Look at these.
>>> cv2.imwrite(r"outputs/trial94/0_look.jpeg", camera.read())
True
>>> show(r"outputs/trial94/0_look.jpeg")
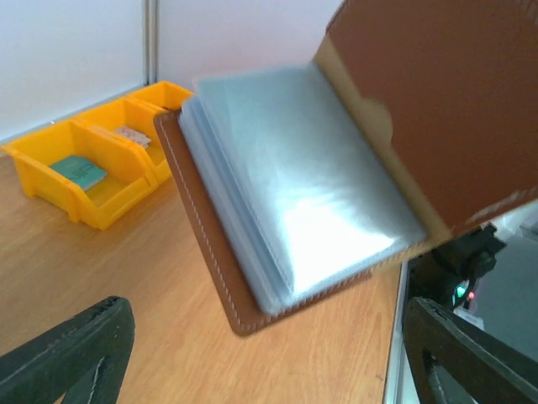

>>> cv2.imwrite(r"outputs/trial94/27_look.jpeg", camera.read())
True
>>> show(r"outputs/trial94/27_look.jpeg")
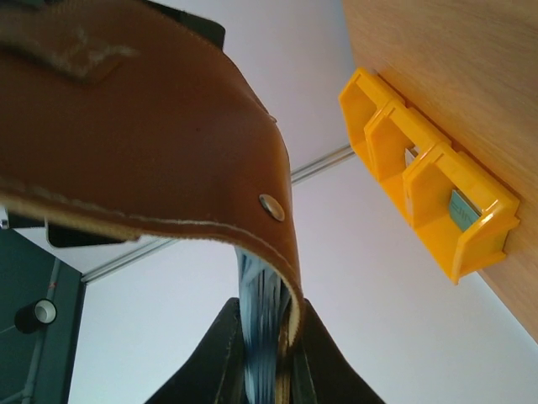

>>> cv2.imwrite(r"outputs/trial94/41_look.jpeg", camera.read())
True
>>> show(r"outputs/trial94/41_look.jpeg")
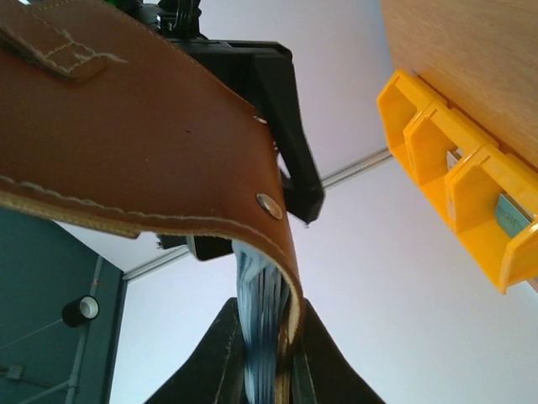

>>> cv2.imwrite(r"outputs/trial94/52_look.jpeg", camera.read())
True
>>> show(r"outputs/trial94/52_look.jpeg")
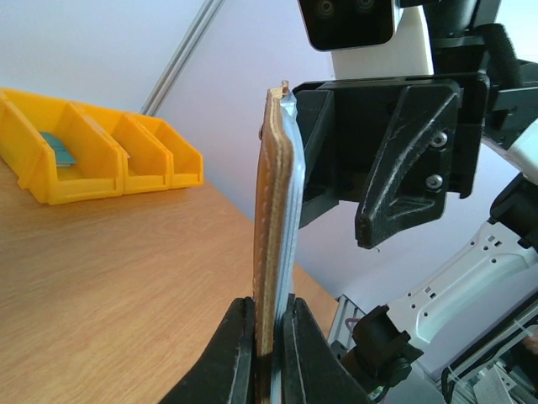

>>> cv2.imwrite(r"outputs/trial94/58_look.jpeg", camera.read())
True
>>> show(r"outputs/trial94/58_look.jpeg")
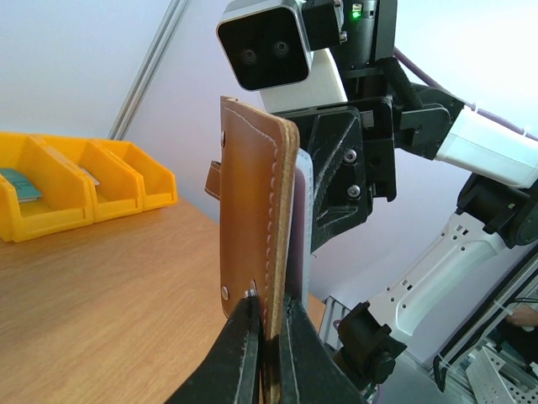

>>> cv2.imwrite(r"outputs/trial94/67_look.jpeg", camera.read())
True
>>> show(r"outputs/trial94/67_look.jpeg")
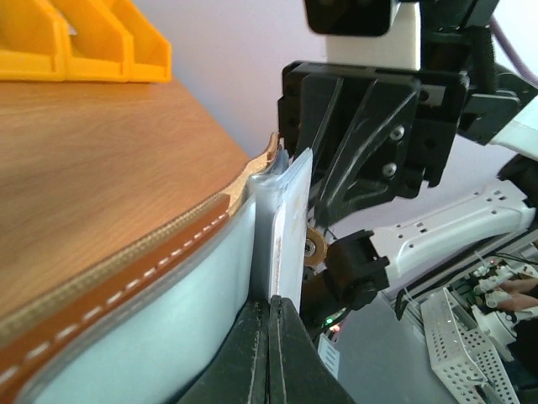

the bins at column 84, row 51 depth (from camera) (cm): 51
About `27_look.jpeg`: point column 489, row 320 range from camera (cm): 57
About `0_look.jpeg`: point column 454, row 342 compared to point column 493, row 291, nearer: point column 454, row 342
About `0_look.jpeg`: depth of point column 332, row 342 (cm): 42
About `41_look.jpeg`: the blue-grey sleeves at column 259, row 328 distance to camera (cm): 8
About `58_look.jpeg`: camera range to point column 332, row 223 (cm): 17
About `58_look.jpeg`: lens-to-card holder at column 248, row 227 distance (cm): 10
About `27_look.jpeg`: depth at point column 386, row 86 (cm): 56
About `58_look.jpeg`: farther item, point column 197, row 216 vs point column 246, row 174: point column 197, row 216
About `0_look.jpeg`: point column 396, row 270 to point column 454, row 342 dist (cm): 51
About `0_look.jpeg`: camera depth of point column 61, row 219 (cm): 47
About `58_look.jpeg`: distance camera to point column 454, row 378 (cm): 80
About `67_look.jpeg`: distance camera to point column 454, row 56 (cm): 23
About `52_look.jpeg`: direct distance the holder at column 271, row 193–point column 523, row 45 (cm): 80
